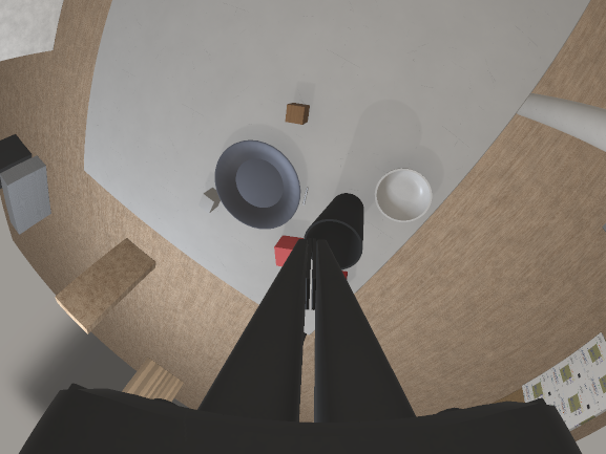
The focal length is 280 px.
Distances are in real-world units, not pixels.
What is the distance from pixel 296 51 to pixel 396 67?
0.14 metres

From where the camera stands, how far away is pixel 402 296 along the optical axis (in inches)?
51.08

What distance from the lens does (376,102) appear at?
36.3 centimetres

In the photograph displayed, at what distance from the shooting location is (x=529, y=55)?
0.822 ft

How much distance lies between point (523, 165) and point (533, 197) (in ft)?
0.49

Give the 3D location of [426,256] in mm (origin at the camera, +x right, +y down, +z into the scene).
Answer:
(540, 128, 1156)

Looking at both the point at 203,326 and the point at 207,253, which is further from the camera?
the point at 203,326

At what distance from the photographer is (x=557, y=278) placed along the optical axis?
976 mm

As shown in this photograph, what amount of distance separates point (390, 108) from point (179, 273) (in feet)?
5.73

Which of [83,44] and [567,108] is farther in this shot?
[83,44]

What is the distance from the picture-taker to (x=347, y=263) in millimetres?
378

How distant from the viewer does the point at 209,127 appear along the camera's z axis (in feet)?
1.51

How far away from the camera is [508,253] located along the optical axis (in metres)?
1.02

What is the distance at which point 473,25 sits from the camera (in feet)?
0.86

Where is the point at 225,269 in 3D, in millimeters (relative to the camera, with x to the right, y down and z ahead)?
(-176, 97, 621)

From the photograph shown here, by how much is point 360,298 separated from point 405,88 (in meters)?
1.19

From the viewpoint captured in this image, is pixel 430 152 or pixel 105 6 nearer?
pixel 430 152
